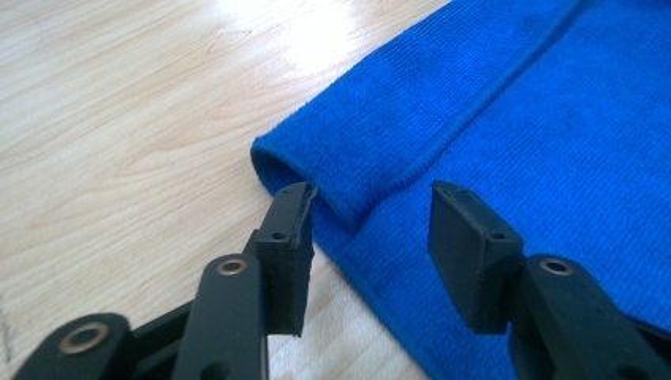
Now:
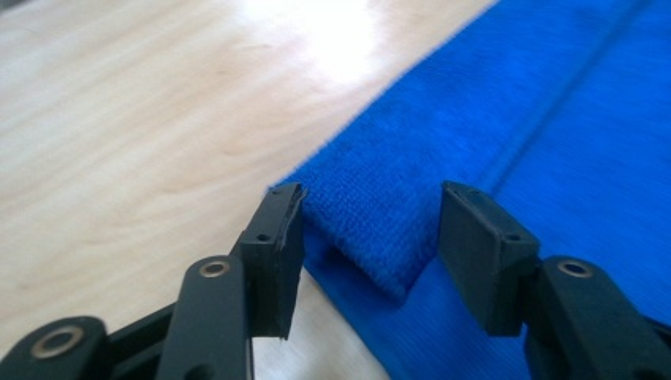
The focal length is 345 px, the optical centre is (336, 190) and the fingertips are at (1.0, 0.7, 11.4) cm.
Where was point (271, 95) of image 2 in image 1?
[254, 71]
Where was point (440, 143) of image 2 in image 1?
[398, 114]
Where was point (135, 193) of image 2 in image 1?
[132, 151]
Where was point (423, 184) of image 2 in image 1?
[382, 142]
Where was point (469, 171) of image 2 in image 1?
[416, 141]
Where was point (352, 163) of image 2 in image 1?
[325, 119]
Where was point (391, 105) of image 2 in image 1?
[362, 76]
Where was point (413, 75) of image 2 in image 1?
[381, 54]
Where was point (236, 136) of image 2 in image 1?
[222, 104]
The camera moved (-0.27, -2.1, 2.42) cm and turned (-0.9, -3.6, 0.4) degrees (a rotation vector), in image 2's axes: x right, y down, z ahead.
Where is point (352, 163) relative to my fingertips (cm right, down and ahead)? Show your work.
In image 1: (325, 119)
Lens distortion: small
With the camera's turn undone = (325, 119) rotated by (0.9, 3.6, -0.4) degrees = (346, 113)
Parallax in y = 113 − 163 = -50 px
Pixels from centre = 113 − 190 = -77 px
Depth = (focal length × move down − pixels from centre × move ahead) ÷ parallax = (345 × (-2.1) − (-77) × 2.42) ÷ (-50) = (-724.5 − (-186.34)) ÷ (-50) = -538.16 ÷ (-50) = 10.8 cm
Right of the camera = (x − centre x) × depth ÷ focal length = (352 − 336) × 10.8 ÷ 345 = 0.5 cm
Down from the camera = (y − centre y) × depth ÷ focal length = (163 − 190) × 10.8 ÷ 345 = -0.8 cm
From the fingertips = (right, down, depth) − fingertips = (0.5, -0.8, 10.8) − (1.0, 0.7, 11.4) = (-0.5, -1.5, -0.6) cm
If I closed now, would that point be between the fingertips? maybe
